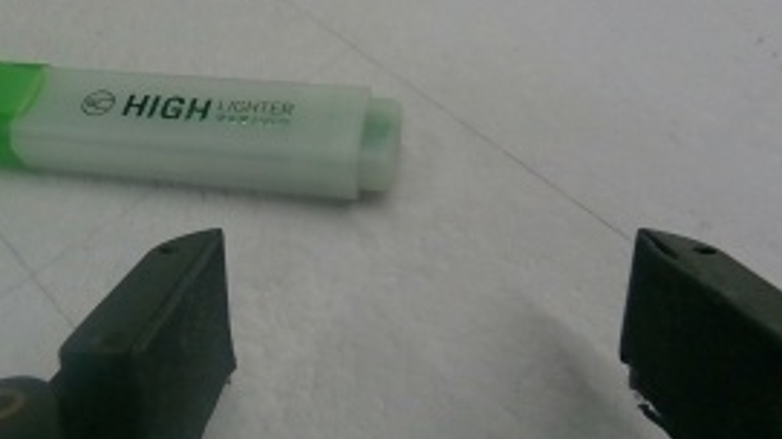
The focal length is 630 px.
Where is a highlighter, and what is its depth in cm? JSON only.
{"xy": [301, 140], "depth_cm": 12.9}
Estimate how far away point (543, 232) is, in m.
0.136
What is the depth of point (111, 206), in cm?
14.0
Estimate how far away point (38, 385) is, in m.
0.067
